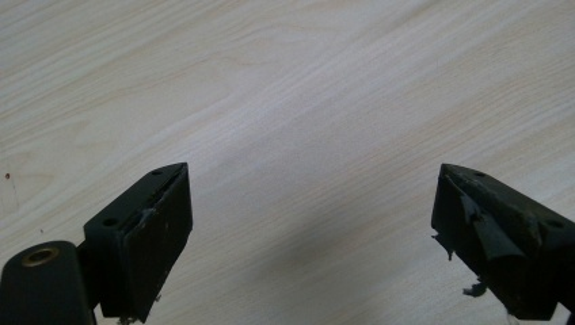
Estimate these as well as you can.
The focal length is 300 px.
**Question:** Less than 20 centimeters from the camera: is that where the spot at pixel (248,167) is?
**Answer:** yes

